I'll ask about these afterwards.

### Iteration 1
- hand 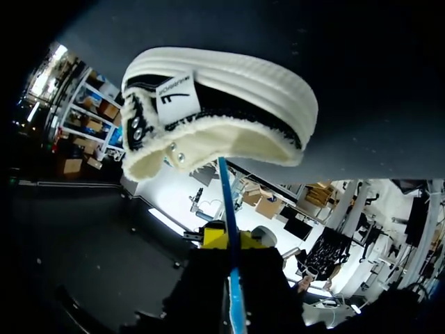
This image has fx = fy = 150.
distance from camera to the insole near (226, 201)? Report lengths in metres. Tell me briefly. The depth of the insole near (226, 201) is 0.10 m.
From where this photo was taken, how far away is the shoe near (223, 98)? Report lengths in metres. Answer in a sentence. The range from the camera to the shoe near (223, 98) is 0.08 m.
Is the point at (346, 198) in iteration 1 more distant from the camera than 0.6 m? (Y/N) Y
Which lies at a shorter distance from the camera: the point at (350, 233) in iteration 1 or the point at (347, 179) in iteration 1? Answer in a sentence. Checking the point at (350, 233) in iteration 1 against the point at (347, 179) in iteration 1, the one with less depth is the point at (347, 179) in iteration 1.

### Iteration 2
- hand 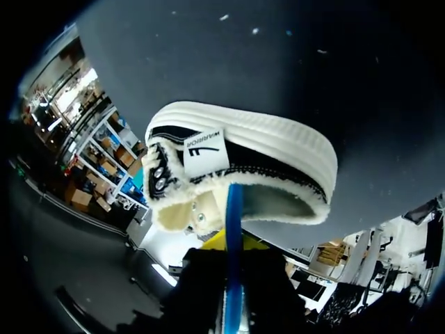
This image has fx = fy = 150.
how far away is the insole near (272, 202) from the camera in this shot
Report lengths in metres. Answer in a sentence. From where the picture was taken, the insole near (272, 202) is about 0.13 m away.
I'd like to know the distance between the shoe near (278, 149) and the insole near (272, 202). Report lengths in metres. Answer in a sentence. The estimated distance from the insole near (272, 202) to the shoe near (278, 149) is 0.05 m.
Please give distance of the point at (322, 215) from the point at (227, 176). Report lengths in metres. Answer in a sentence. The straight-line distance between the point at (322, 215) and the point at (227, 176) is 0.07 m.

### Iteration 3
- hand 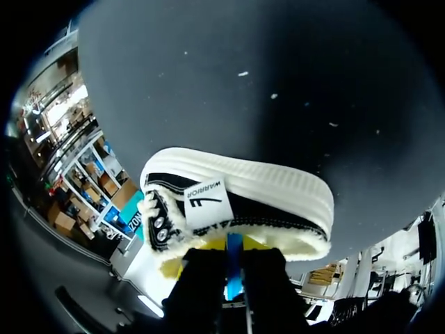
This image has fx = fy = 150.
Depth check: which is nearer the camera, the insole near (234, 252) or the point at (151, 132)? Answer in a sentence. Of the insole near (234, 252) and the point at (151, 132), the lower depth value goes to the insole near (234, 252).
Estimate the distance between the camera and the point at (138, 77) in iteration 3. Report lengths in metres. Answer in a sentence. The picture puts the point at (138, 77) in iteration 3 at a depth of 0.10 m.

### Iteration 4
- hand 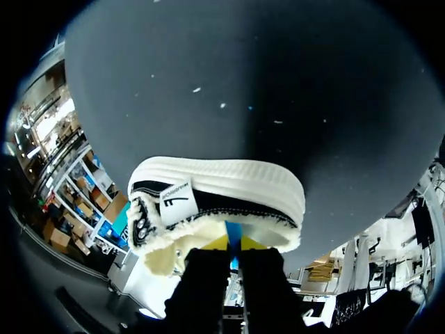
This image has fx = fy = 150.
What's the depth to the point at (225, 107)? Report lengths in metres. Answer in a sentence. Along the camera's viewing axis, the point at (225, 107) is 0.09 m out.

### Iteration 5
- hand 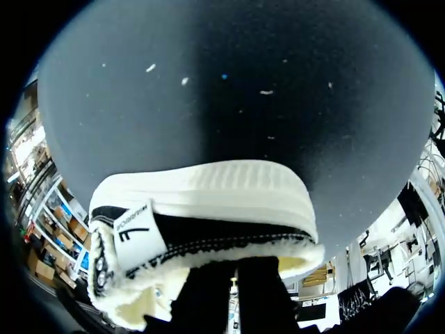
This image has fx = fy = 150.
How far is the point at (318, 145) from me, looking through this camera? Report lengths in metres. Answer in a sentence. The estimated depth of the point at (318, 145) from the camera is 0.07 m.
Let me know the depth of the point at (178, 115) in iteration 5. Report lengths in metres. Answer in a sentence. The point at (178, 115) in iteration 5 has a depth from the camera of 0.07 m.

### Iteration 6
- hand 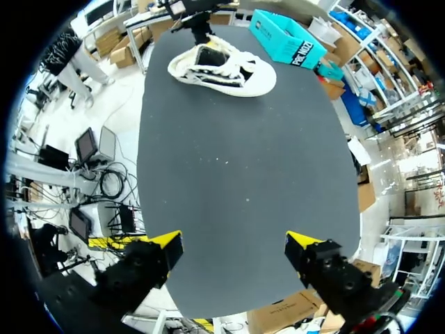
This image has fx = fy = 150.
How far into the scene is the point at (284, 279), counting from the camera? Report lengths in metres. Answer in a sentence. Seen from the camera, the point at (284, 279) lies at a depth of 0.32 m.
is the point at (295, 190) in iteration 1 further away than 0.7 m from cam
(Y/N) Y
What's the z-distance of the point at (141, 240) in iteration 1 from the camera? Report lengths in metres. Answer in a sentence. The distance from the camera to the point at (141, 240) in iteration 1 is 3.25 m.
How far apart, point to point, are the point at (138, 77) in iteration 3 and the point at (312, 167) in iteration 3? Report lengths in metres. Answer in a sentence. The point at (312, 167) in iteration 3 lies at a distance from the point at (138, 77) in iteration 3 of about 0.19 m.
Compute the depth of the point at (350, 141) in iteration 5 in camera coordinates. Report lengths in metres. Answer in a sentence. The picture puts the point at (350, 141) in iteration 5 at a depth of 0.06 m.
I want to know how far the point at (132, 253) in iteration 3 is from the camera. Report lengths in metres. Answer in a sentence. The distance between the camera and the point at (132, 253) in iteration 3 comes out to 2.80 m.
